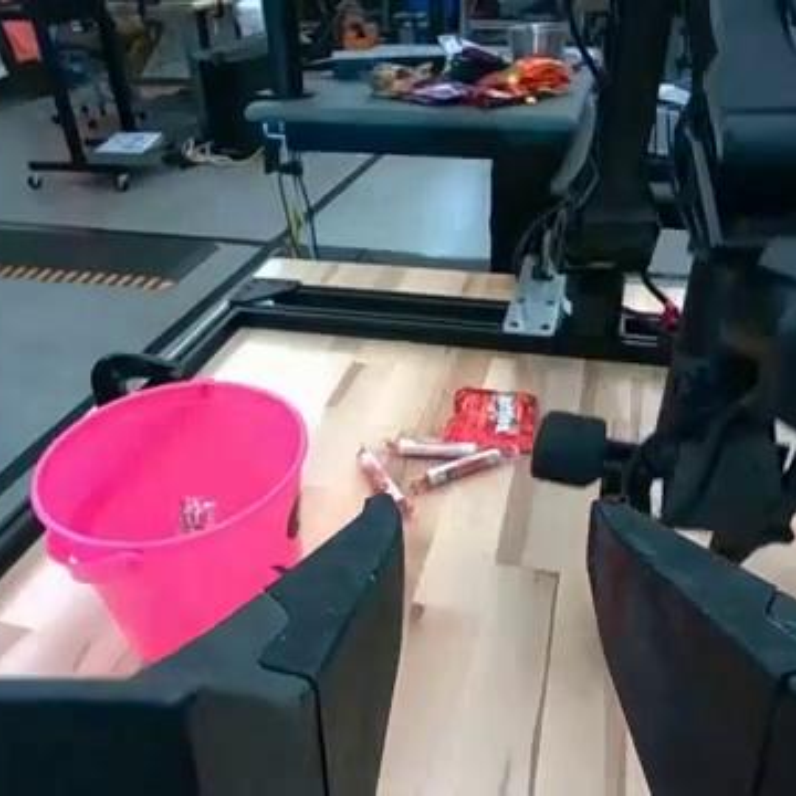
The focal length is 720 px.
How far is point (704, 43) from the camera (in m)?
0.35
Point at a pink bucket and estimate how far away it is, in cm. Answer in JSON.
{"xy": [173, 509], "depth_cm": 47.4}
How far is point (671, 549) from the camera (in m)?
0.09
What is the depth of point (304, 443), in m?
0.39
